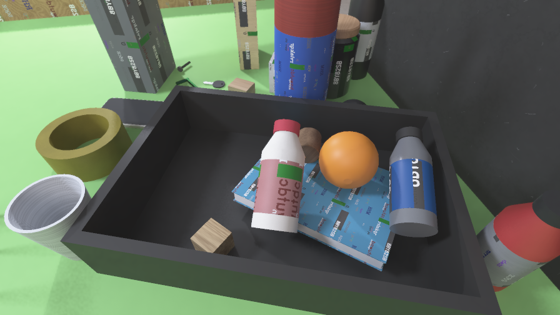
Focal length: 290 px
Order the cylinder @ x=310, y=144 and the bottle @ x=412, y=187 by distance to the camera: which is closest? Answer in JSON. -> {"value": "bottle"}
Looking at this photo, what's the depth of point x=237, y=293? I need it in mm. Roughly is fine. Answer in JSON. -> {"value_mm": 289}
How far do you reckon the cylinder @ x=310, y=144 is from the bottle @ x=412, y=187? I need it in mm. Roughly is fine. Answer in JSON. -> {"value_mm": 130}
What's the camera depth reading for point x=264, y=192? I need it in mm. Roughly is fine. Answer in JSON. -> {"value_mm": 294}
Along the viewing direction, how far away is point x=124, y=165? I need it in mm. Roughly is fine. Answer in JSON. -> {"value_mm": 327}
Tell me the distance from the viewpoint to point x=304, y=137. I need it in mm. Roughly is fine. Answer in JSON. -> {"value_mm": 378}
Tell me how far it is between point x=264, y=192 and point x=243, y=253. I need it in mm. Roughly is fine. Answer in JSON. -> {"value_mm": 88}
